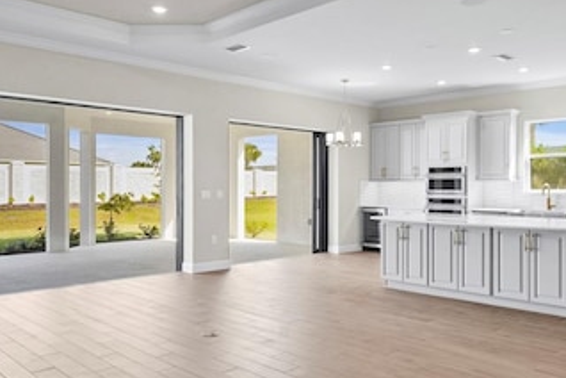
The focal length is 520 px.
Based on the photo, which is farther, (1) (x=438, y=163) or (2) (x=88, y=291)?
(1) (x=438, y=163)

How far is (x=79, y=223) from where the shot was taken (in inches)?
447

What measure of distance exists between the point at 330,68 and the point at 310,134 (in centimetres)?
312

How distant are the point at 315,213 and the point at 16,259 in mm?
5396

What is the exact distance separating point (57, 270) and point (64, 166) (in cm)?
320

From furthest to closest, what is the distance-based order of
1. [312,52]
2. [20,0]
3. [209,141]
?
1. [209,141]
2. [312,52]
3. [20,0]

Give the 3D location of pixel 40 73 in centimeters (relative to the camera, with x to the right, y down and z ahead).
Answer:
(-275, -130, 617)

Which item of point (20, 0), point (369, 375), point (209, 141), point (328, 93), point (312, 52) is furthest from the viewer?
point (328, 93)

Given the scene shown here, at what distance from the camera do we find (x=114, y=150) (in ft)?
39.1

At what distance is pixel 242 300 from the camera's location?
5669 millimetres

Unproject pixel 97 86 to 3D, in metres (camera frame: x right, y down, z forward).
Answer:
(-2.28, -1.26, 6.64)

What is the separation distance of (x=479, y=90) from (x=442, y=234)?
13.5 ft

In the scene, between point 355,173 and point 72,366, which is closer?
point 72,366

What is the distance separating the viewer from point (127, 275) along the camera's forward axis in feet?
24.2

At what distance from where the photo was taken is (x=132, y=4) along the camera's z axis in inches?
215

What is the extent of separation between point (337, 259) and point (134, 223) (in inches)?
223

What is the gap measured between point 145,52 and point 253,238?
22.6 ft

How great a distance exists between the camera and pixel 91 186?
11.4 m

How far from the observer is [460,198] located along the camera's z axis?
28.4 feet

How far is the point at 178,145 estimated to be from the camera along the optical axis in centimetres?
775

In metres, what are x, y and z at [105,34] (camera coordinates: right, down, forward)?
(-1.99, -1.74, 6.11)

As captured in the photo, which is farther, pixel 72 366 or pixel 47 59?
pixel 47 59

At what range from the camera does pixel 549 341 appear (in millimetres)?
4006
